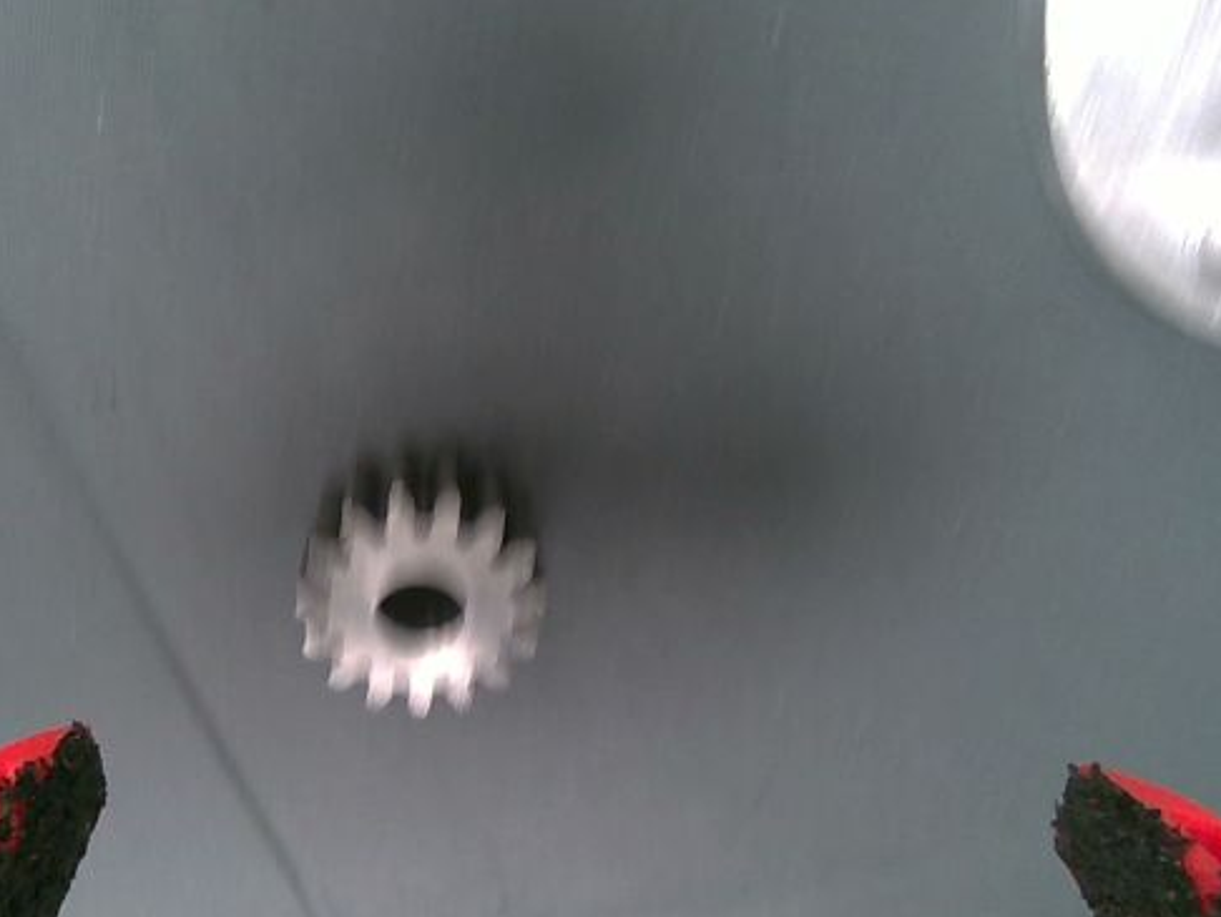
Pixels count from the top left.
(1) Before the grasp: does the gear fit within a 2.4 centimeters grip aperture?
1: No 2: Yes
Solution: 1: No
